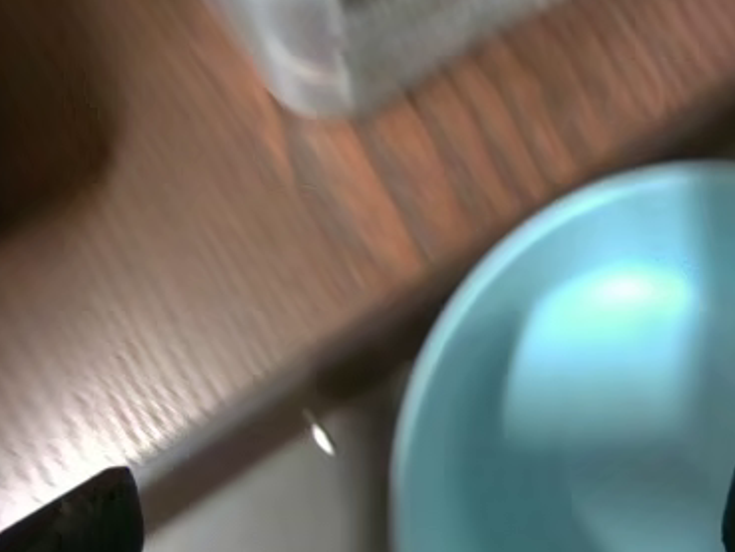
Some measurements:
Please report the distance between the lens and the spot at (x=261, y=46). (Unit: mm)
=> 140
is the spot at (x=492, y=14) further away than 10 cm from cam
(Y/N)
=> Y.
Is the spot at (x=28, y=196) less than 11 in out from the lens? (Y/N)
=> Y.
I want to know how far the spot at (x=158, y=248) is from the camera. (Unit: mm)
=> 164
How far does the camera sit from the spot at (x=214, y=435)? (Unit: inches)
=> 6.1
